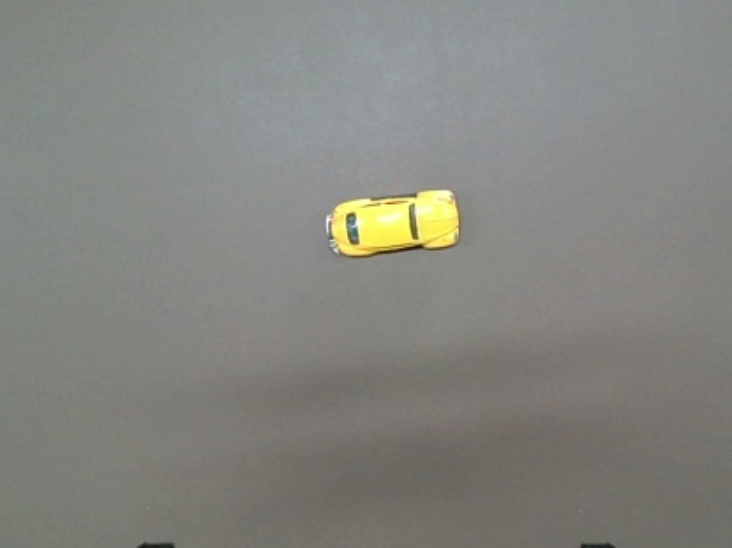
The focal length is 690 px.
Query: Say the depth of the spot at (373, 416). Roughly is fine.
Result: 24 in
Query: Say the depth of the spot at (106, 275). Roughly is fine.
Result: 24 in
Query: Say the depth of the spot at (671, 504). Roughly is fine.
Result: 23 in
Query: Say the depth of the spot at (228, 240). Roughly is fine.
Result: 23 in
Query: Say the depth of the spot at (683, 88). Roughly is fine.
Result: 22 in
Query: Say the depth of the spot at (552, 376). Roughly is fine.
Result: 23 in
